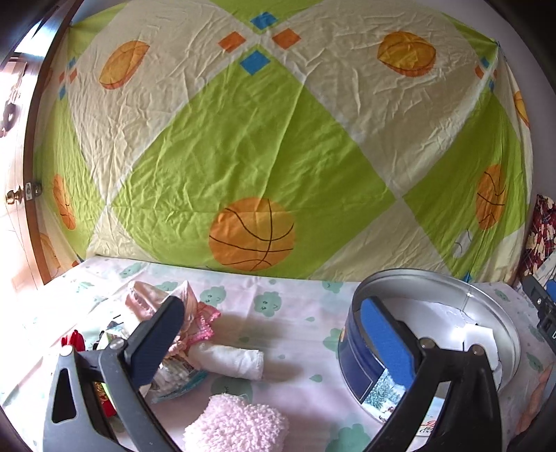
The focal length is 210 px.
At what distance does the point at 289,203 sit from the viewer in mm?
324

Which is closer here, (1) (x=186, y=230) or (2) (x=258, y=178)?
(2) (x=258, y=178)

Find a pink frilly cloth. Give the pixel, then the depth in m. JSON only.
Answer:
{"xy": [195, 309], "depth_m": 0.228}

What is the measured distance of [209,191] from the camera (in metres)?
0.324

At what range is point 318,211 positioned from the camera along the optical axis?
33.0 cm

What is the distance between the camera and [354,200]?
0.320 m

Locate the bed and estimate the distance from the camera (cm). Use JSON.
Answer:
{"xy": [295, 302], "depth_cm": 33.3}

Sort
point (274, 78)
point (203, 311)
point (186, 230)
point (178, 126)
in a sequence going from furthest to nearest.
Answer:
point (186, 230), point (178, 126), point (274, 78), point (203, 311)

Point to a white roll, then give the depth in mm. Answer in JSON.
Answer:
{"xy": [230, 358], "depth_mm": 183}

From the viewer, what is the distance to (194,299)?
0.238 metres

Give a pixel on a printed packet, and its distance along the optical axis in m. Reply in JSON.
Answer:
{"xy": [173, 377], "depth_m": 0.148}

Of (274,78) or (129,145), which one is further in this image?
(129,145)

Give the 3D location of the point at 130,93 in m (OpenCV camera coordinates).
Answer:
(-0.272, -0.277, 0.269)

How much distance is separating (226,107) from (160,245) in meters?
0.280

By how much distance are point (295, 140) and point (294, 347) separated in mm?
284

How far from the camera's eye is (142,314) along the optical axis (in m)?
0.191

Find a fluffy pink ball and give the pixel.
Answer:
[240,424]

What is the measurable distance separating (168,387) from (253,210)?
0.884 ft

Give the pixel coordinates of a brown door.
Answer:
[31,146]

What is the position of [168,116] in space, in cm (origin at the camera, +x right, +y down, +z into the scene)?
(-17.4, -20.4, 28.5)

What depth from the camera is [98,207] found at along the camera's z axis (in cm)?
35.6

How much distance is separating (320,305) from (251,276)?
143 mm

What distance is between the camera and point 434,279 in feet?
0.937
